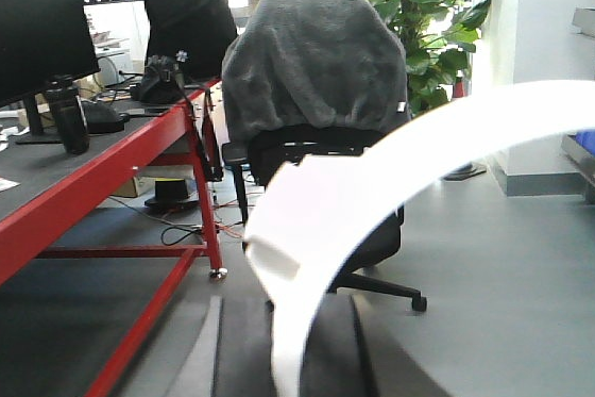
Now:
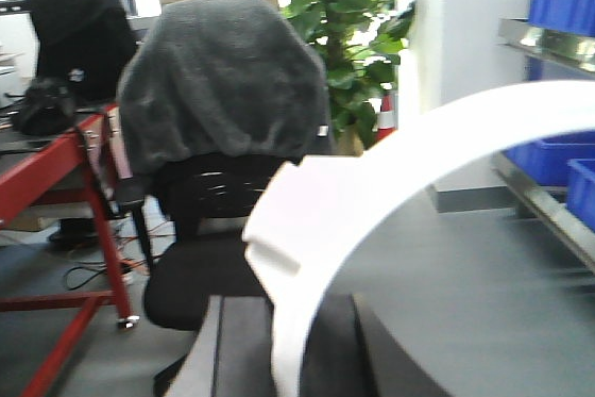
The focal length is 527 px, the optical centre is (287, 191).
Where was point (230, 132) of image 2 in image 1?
[317, 106]
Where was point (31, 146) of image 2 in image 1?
[152, 112]
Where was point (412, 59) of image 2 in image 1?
[486, 47]
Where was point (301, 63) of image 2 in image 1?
[384, 44]
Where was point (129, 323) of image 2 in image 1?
[219, 274]
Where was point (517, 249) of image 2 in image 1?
[583, 230]
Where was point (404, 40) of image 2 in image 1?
[478, 30]
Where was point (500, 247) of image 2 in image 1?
[566, 227]
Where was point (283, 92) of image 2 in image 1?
[367, 70]
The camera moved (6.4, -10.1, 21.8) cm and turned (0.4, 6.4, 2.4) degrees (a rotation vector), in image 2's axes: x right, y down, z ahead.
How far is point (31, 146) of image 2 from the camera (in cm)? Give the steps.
Same point in image 1: (152, 112)
Lens distortion: small
Corrected for the turn = (152, 112) rotated by (-0.4, -6.4, -2.4) degrees = (84, 120)
Parallax in x = 84 - 31 = 53 px
Pixels from centre = 84 - 287 = -203 px
Depth = (focal length · move right - pixels from centre · move ahead) / parallax = (527 · 6.4 - (-203) · 21.8) / 53 = (3372.8 - (-4425.4)) / 53 = 7798.2 / 53 = 147.1 cm
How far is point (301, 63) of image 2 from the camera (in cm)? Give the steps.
Same point in image 1: (384, 44)
Lens distortion: small
Corrected for the turn = (384, 44) rotated by (-0.4, -6.4, -2.4) degrees = (318, 47)
Parallax in x = 318 - 301 = 17 px
Pixels from centre = 318 - 287 = 31 px
Depth = (focal length · move right - pixels from centre · move ahead) / parallax = (527 · 6.4 - 31 · 21.8) / 17 = (3372.8 - 675.8) / 17 = 2697 / 17 = 158.6 cm
